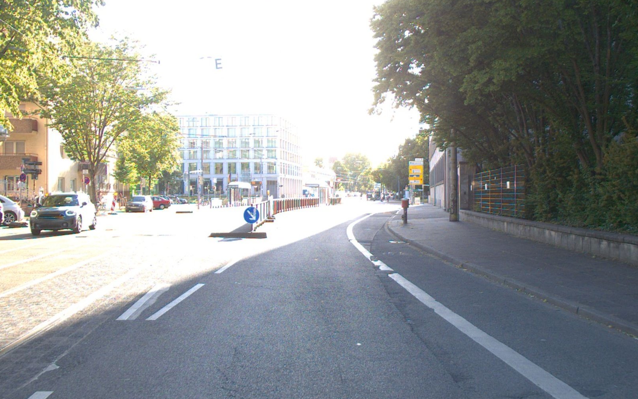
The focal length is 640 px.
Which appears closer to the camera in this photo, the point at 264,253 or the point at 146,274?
the point at 146,274

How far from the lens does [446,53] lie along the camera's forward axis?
52.5ft

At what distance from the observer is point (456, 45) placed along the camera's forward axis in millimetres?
15755

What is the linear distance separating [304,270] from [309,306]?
4.23m

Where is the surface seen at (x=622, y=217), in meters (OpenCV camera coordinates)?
(7.31, 0.41, 15.33)

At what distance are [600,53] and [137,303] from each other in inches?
590

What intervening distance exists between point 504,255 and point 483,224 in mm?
12171

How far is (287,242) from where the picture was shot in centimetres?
2076

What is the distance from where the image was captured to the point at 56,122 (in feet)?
156

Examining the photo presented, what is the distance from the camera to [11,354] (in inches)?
246

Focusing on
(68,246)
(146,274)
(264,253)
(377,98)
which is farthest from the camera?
(377,98)

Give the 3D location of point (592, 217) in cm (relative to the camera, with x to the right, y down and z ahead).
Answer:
(749, 48, 1743)

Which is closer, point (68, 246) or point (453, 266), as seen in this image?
point (453, 266)

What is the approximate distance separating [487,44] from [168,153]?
61.5m

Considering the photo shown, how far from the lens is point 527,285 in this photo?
36.0ft

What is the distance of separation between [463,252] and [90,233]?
1543cm

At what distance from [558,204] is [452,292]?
1161 centimetres

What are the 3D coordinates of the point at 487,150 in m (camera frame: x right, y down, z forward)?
(7.62, -2.12, 28.91)

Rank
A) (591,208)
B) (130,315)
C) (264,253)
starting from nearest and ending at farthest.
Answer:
(130,315), (264,253), (591,208)

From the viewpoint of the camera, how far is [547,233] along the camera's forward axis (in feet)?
61.5

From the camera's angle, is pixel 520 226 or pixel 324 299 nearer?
pixel 324 299

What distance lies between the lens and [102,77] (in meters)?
48.4

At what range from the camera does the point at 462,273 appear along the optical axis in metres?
13.4
